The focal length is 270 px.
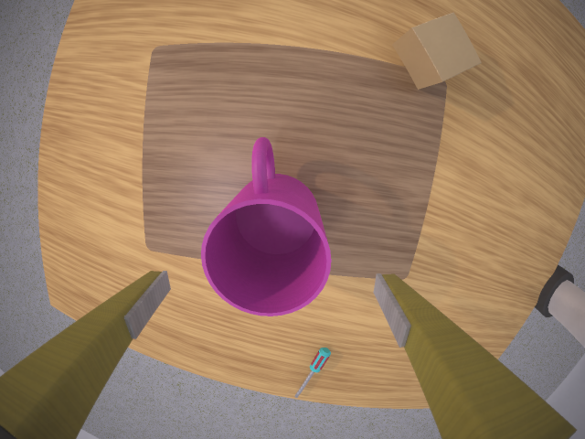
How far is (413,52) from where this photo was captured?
0.19 metres

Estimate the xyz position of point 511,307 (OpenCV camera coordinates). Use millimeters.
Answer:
(349, 141, 318)

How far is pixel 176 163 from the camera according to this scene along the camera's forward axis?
0.26m

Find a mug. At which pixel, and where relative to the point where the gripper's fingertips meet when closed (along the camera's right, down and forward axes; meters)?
[268, 243], offset (-0.015, -0.004, 0.162)

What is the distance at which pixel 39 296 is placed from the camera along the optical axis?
149.7 cm

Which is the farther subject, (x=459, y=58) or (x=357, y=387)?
(x=357, y=387)

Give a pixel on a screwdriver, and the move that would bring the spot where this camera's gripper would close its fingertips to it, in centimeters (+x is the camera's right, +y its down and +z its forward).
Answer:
(315, 366), offset (4.1, 16.5, 20.3)

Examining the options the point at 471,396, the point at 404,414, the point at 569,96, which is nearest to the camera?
the point at 471,396

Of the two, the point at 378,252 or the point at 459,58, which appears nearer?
the point at 459,58

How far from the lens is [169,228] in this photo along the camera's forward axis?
282 mm

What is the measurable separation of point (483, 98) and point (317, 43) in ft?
0.63

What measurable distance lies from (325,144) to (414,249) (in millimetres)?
154

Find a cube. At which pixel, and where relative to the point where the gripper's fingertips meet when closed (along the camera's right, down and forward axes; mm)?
(436, 50), offset (131, -170, 55)

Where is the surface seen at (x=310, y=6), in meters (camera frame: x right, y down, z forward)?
(0.018, -0.209, 0.209)

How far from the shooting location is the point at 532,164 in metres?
0.25

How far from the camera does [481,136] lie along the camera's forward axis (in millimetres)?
244

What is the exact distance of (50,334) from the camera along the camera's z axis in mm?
1633

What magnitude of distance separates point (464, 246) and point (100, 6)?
53.8 cm

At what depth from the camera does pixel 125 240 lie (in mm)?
288

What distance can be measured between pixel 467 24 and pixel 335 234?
0.29 metres
